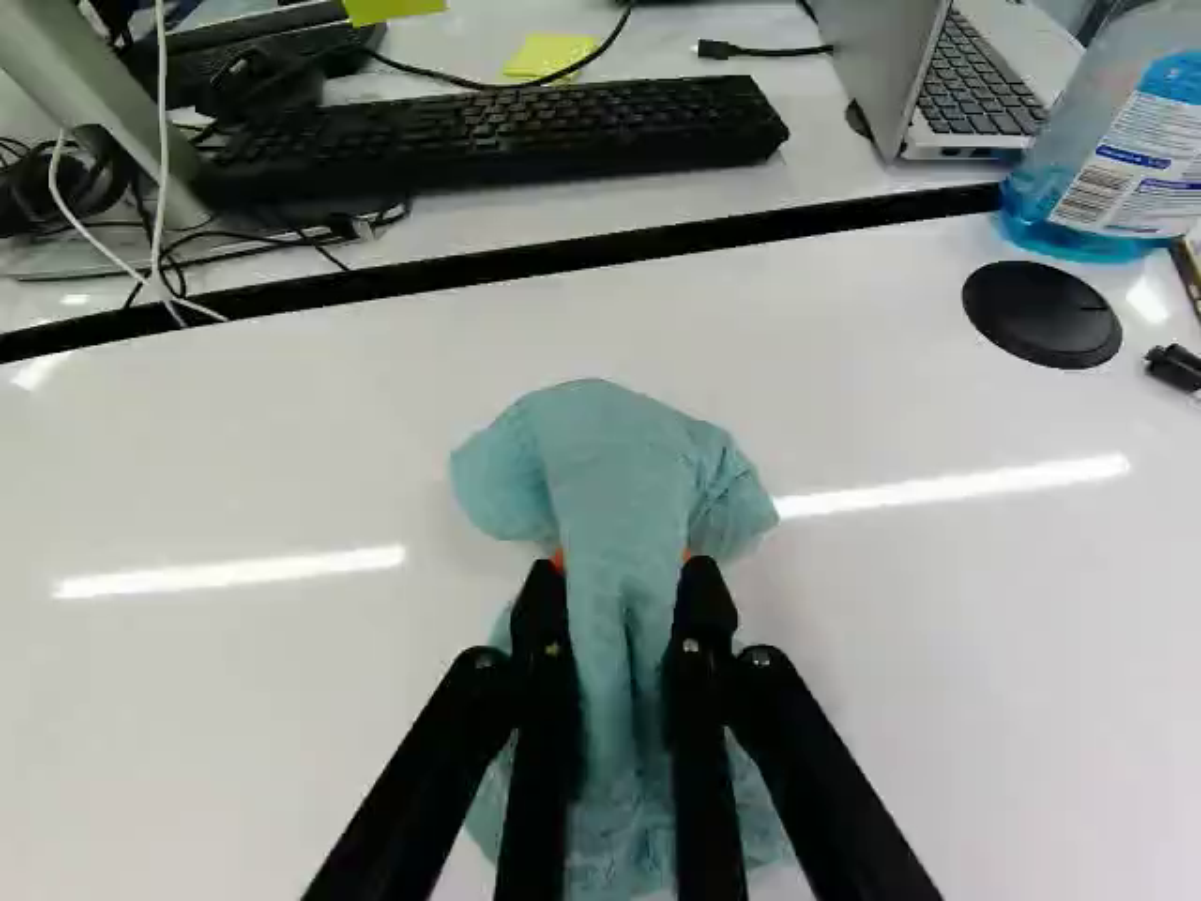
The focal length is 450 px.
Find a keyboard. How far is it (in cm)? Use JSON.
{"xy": [507, 136], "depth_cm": 32.7}
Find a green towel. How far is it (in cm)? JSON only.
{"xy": [593, 470], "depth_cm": 14.3}
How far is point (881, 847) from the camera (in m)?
0.081
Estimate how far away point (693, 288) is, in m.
0.290
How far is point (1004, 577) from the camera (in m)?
0.194
